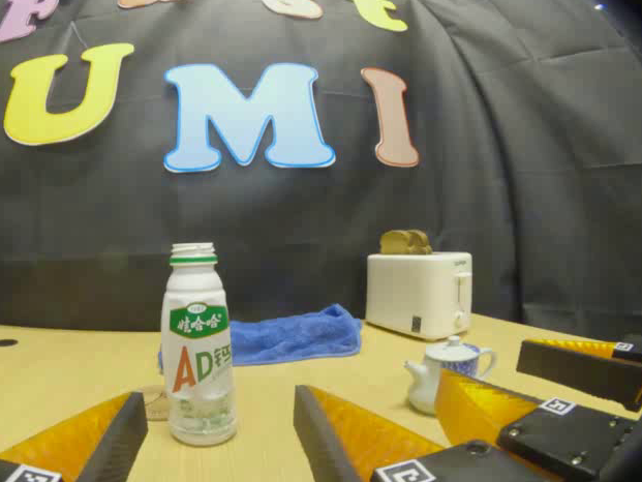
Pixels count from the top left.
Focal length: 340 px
| lens-to-surface at (x=49, y=33) distance (cm) | 51 |
| camera range to the bottle at (x=197, y=350) (cm) | 23 |
| depth at the coaster at (x=157, y=402) (cm) | 31 |
| the surface at (x=279, y=259) depth value (cm) | 71 |
| estimated depth of the surface at (x=19, y=152) (cm) | 49 |
| the surface at (x=467, y=211) observed depth (cm) | 91 |
| nearest to cam (the surface at (x=122, y=386)|the surface at (x=420, y=450)) | surface at (x=420, y=450) |
| dist the surface at (x=279, y=259) to the surface at (x=420, y=450) (cm) | 64 |
